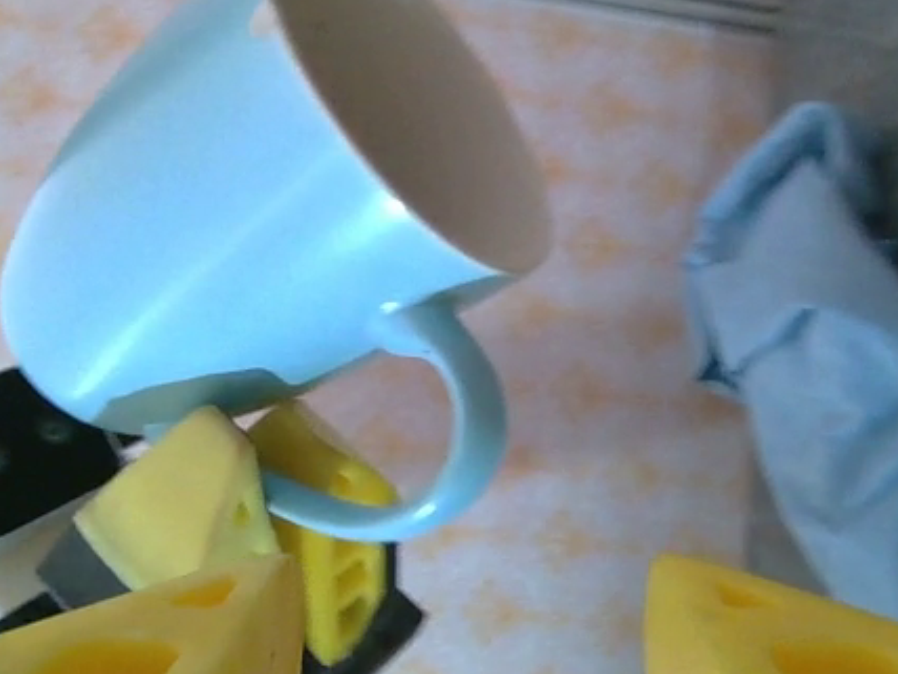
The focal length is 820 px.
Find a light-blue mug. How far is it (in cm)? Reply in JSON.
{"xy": [303, 179], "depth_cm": 13.0}
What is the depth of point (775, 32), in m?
0.809
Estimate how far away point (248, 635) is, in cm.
7.3
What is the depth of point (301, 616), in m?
0.093
